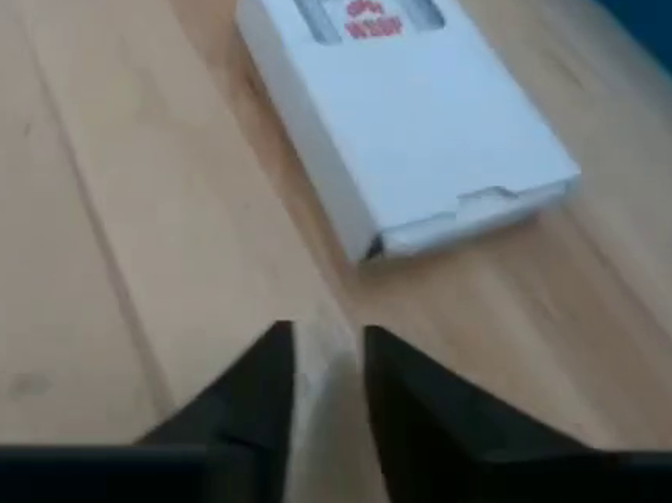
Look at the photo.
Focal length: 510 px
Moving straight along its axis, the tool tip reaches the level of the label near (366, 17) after 6cm.
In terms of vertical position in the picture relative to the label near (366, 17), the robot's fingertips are further down.
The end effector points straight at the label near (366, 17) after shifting 1cm right and 7cm up.
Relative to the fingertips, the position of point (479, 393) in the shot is lower.
